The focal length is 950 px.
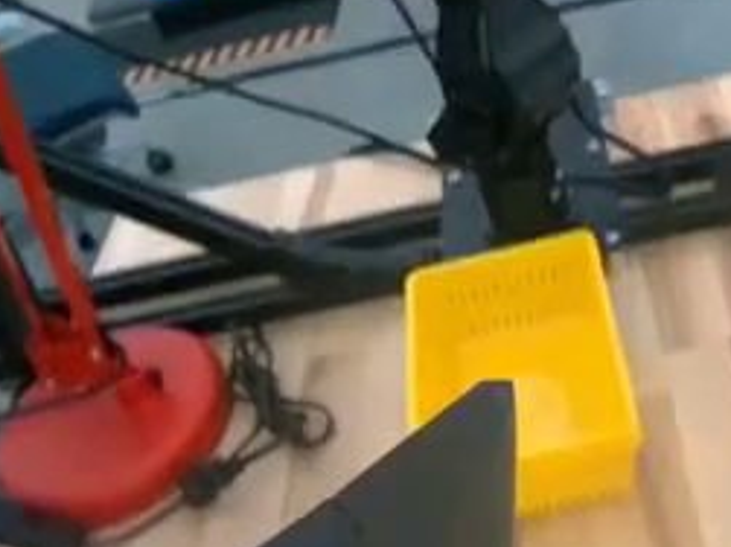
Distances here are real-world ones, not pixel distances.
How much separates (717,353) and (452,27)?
24.7 centimetres

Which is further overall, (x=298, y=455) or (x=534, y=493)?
(x=298, y=455)

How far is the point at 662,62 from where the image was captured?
234.7cm

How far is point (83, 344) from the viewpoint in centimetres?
59.9

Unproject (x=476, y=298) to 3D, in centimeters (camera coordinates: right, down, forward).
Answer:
(6.9, 1.5, 57.0)

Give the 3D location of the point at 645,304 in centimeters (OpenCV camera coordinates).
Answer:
(17.9, 2.0, 58.3)

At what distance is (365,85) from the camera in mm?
2741

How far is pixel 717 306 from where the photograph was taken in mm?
559

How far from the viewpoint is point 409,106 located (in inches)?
101.35

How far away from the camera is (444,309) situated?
568 millimetres

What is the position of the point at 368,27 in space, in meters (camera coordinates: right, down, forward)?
(0.022, -0.768, 2.999)

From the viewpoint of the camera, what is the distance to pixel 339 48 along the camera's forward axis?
2.96 meters

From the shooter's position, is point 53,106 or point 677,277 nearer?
point 677,277

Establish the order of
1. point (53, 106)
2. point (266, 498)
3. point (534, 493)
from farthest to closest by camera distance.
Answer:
point (53, 106)
point (266, 498)
point (534, 493)

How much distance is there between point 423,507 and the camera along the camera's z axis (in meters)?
0.07

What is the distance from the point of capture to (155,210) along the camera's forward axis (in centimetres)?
63.7

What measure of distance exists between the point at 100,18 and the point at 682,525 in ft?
2.89

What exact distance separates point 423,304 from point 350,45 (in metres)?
2.50

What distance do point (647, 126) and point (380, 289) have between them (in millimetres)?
253

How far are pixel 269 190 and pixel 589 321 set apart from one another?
35.7cm

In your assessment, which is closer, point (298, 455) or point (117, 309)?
point (298, 455)

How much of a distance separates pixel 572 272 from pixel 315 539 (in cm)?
50.3

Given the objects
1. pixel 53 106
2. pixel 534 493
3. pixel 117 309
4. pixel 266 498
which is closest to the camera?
pixel 534 493
